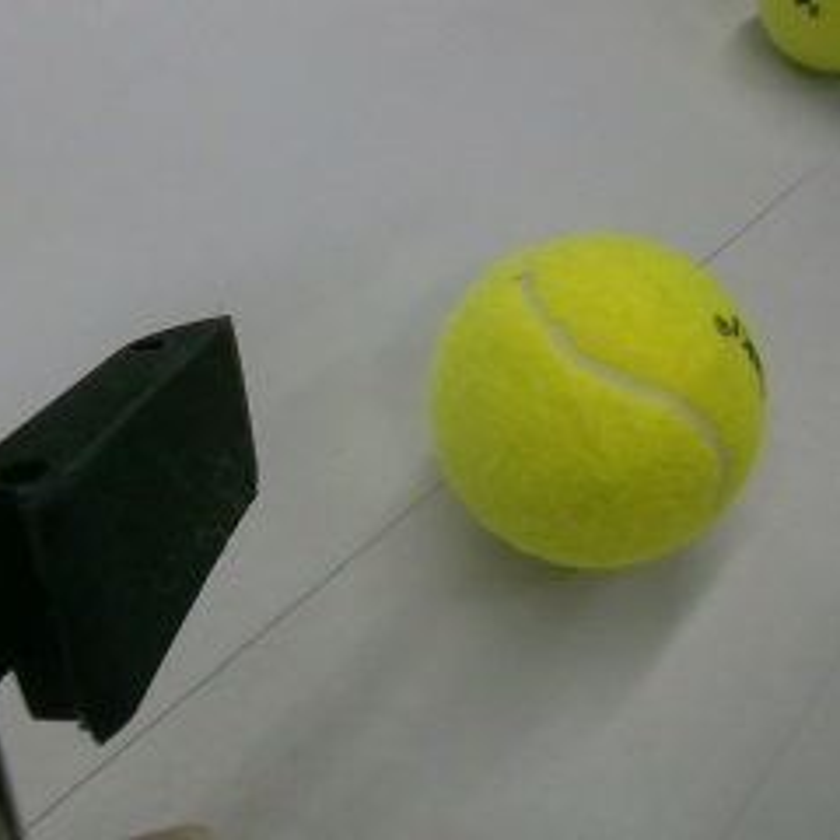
The fuzzy yellow-green tennis ball at [600, 393] measures 6 centimetres across.
Seen from the camera, the fuzzy yellow-green tennis ball at [600, 393] lies at a depth of 12 centimetres.
